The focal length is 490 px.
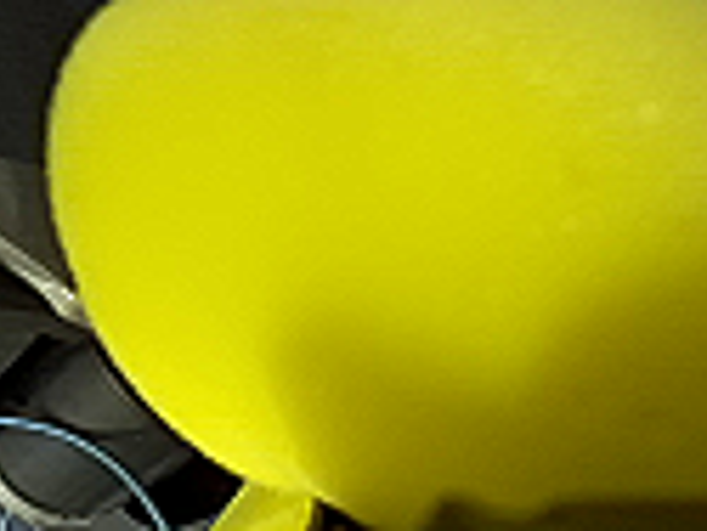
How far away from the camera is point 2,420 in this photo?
0.741 feet

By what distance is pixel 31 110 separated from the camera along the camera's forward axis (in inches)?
14.00

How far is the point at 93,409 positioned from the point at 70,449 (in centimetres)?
3.4

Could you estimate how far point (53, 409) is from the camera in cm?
22.1

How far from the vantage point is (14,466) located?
0.24 meters

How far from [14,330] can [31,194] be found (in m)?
0.06

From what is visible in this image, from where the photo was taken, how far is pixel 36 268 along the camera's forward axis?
19.1cm

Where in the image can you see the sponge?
(443, 240)

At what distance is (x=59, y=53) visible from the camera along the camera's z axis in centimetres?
34.0

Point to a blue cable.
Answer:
[14,420]

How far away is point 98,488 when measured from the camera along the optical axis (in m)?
0.24

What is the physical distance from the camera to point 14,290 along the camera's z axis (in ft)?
0.62

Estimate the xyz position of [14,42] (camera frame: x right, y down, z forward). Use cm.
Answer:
(-25.5, -16.9, 34.6)

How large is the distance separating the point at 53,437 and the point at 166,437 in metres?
0.06

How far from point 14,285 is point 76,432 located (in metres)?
0.08

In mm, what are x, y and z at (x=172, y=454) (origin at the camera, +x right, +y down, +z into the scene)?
(-91, 95, 238)
